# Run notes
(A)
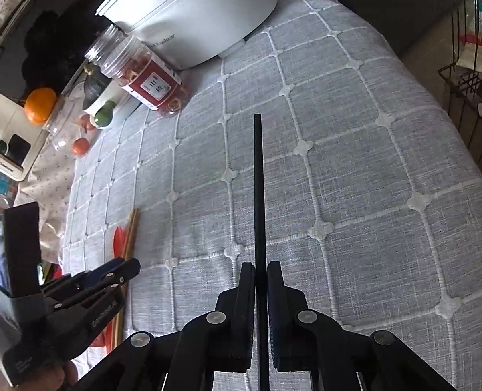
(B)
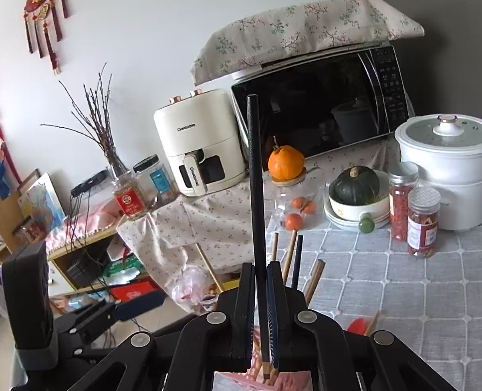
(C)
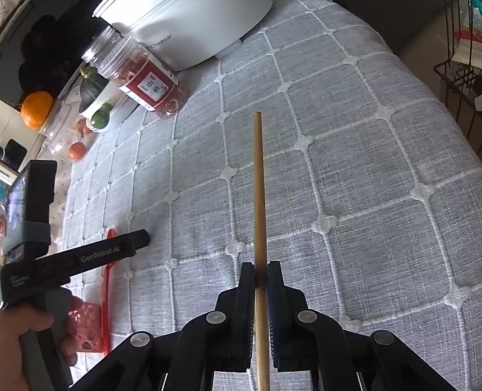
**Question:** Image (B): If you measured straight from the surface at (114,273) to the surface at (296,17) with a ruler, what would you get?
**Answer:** 102.5 centimetres

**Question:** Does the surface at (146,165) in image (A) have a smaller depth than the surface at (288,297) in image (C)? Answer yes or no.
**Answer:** no

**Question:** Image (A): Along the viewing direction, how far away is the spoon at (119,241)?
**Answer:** 27.5 centimetres

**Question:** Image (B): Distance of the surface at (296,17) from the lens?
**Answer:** 44.8 centimetres

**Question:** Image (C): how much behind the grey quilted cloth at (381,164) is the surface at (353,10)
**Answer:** 18.7 centimetres

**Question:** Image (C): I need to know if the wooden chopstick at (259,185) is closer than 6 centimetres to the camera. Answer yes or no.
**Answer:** no

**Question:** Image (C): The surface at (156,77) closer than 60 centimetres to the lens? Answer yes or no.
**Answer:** yes

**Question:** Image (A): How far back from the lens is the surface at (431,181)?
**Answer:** 12.7 centimetres

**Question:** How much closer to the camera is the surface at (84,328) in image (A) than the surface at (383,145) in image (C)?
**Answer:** 3.4 centimetres

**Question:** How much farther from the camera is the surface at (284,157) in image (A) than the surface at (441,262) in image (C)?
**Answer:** 9.3 centimetres

